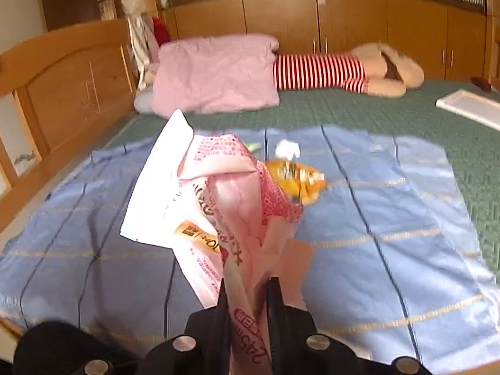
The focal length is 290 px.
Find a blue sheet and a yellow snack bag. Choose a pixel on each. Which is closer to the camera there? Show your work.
Blue sheet: pixel (399, 278), depth ≈ 38.5 cm
Yellow snack bag: pixel (302, 182), depth ≈ 51.3 cm
Depths: 38.5 < 51.3
Closer to the camera: blue sheet
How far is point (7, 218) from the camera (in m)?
0.568
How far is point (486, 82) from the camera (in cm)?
117.5
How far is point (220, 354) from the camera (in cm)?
7.3
